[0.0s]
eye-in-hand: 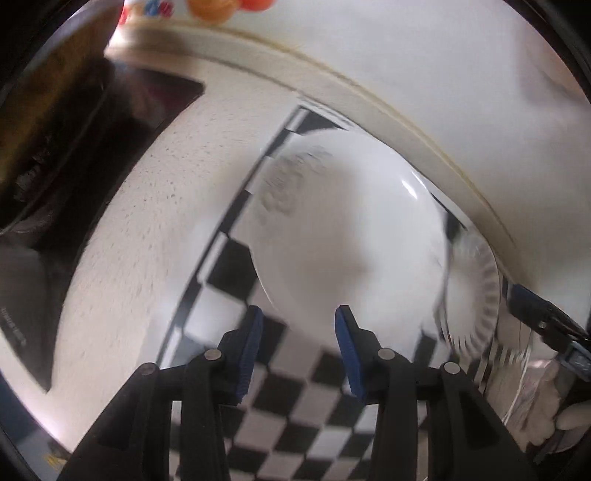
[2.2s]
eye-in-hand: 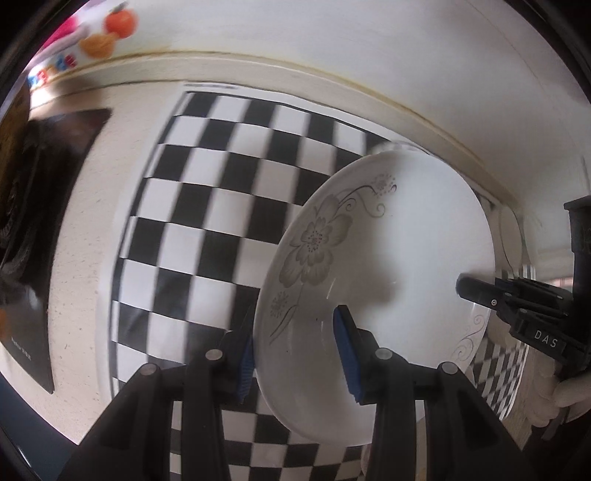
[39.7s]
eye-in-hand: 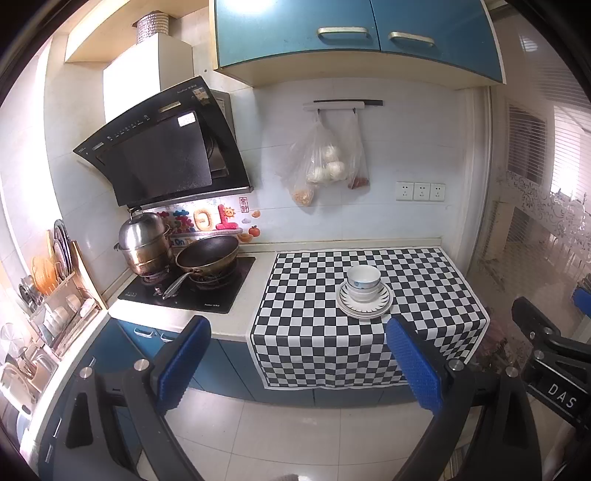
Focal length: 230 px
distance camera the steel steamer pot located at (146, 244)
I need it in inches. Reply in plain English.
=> I'd estimate 37.2 inches.
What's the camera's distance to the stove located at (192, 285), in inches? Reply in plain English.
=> I'd estimate 40.2 inches.
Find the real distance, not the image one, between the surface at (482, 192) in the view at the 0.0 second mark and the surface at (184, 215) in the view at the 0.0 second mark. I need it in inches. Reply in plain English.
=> approx 17.6 inches
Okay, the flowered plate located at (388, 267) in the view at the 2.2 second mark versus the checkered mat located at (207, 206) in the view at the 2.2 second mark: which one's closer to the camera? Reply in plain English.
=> It's the flowered plate.
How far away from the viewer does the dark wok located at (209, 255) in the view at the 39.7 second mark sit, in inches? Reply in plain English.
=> About 41.8 inches from the camera.
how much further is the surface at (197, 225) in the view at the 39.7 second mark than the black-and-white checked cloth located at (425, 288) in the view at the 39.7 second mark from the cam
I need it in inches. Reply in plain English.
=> Close to 16.3 inches.
